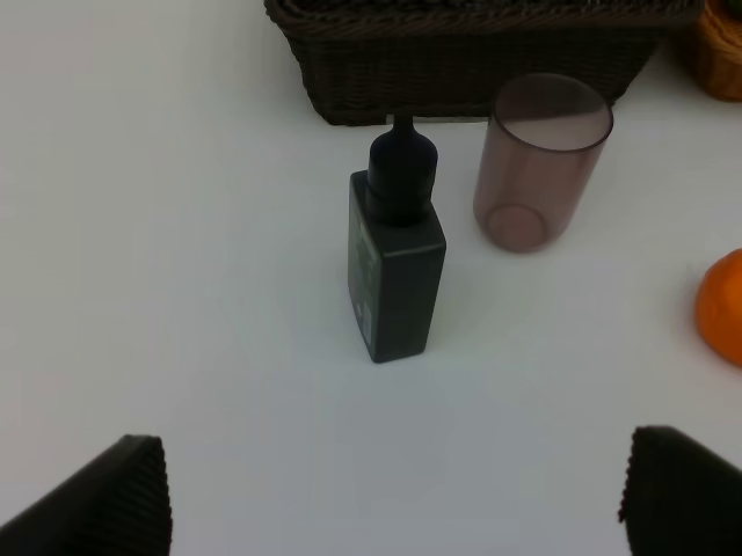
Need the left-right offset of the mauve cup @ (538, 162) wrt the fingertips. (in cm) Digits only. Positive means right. 8.7
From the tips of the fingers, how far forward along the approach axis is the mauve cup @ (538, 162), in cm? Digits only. 28.2
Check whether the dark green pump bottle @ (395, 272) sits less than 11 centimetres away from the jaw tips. No.
